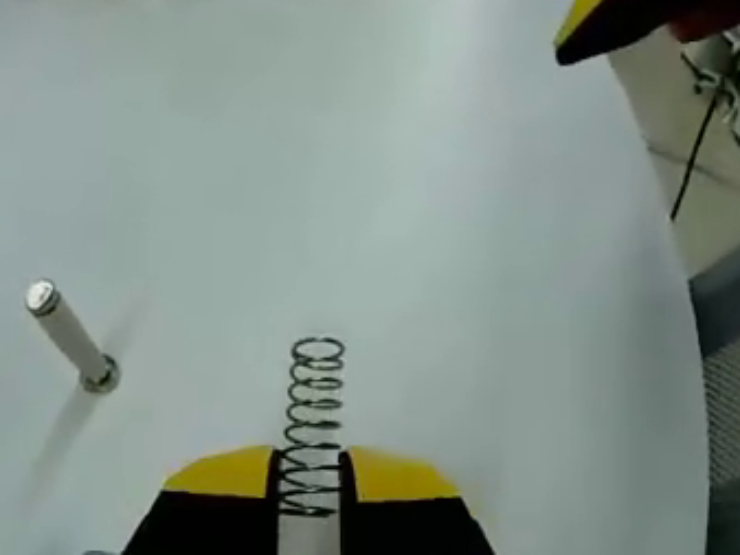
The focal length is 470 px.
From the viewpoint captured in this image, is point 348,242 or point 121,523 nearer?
point 121,523

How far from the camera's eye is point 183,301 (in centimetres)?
18.4

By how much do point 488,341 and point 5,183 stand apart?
27.7cm

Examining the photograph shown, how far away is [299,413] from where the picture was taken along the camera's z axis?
16.5 cm

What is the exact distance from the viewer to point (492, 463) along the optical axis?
0.162 meters

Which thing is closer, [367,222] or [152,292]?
[152,292]

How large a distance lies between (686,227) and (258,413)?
1.946m

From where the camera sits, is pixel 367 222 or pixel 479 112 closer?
pixel 367 222

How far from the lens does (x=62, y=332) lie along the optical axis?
0.408 feet

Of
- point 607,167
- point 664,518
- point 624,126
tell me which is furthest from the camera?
point 624,126

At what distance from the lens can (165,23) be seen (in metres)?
0.338

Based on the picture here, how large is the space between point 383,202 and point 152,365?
0.442ft

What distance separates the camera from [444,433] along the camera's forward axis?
167mm

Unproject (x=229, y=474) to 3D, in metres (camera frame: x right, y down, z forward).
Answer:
(-0.029, 0.043, 0.090)

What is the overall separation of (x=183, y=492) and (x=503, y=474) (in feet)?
0.400

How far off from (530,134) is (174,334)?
0.815 feet

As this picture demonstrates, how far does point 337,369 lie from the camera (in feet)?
0.578

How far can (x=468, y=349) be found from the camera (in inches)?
7.46

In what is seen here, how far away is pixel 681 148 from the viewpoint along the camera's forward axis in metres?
1.842

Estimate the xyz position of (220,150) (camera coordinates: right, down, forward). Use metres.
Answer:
(-0.083, -0.071, 0.242)

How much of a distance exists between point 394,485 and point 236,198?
17.2 centimetres

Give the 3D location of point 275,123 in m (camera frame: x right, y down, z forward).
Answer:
(-0.055, -0.091, 0.262)

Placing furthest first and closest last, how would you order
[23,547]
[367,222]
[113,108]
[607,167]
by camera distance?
[607,167] → [113,108] → [367,222] → [23,547]
